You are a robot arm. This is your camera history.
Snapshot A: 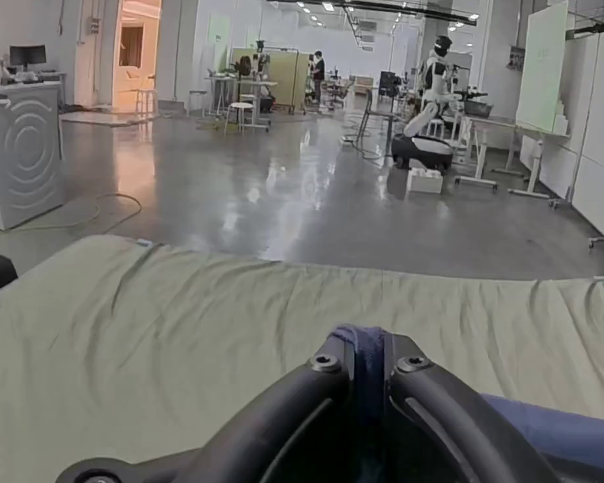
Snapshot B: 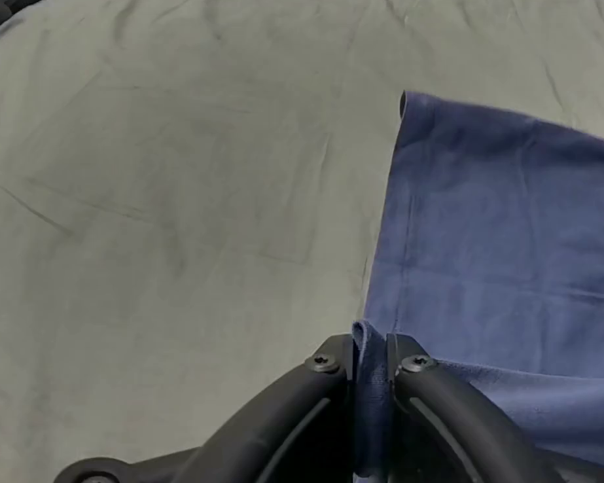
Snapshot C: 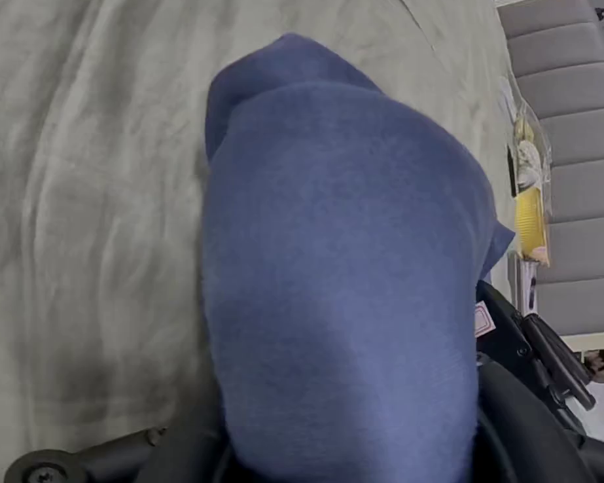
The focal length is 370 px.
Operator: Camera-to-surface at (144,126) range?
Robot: 8 cm.
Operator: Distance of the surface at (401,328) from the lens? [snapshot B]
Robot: 17 cm.
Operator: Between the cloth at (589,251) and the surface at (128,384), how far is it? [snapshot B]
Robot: 26 cm.
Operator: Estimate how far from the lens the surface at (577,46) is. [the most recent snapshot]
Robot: 81 cm.
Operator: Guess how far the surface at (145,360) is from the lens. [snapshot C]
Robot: 8 cm.
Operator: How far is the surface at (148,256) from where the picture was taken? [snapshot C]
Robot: 8 cm.
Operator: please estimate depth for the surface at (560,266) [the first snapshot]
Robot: 199 cm.
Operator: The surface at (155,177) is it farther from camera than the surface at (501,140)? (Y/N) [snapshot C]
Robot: N.
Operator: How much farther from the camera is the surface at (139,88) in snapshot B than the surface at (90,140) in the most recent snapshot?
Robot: 24 cm.
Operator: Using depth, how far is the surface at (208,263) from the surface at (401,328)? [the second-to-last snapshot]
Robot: 11 cm.
